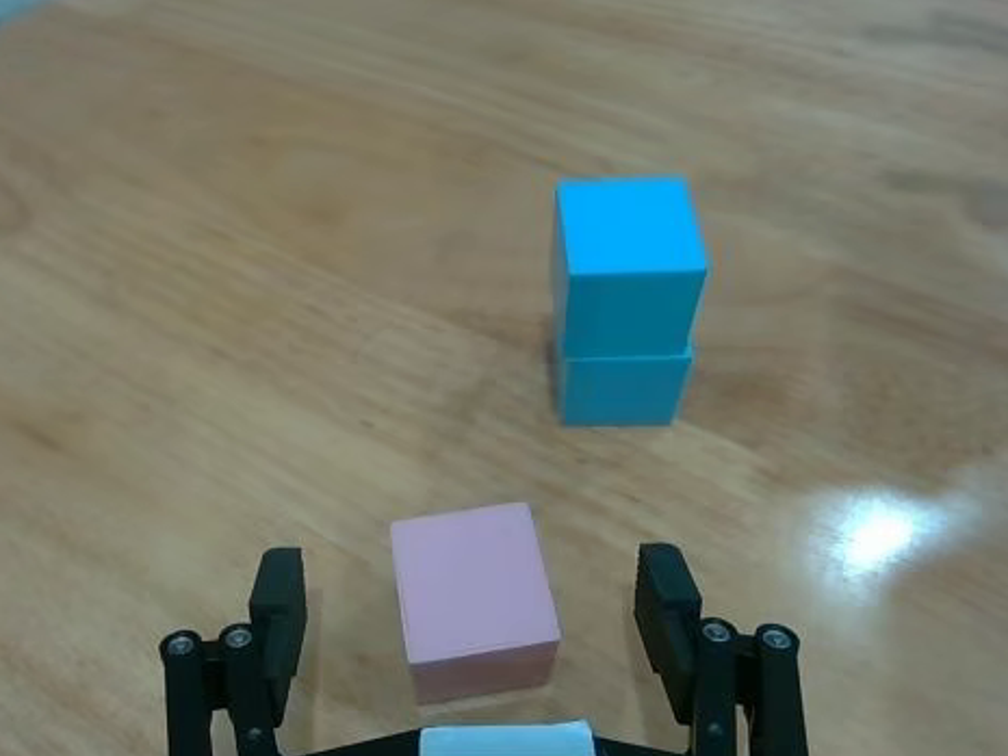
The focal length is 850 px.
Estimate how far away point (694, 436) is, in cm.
22.2
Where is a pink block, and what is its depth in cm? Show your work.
Pixel: (471, 601)
Endpoints: (461, 512), (491, 694)
Apparent size = sqrt((491 - 461)**2 + (694 - 512)**2) = 184 px
True size ~ 3.9 cm
Depth = focal length * true size / apparent size = 850 * 3.9 / 184 = 18.0 cm
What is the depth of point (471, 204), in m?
0.279
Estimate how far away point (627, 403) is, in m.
0.216
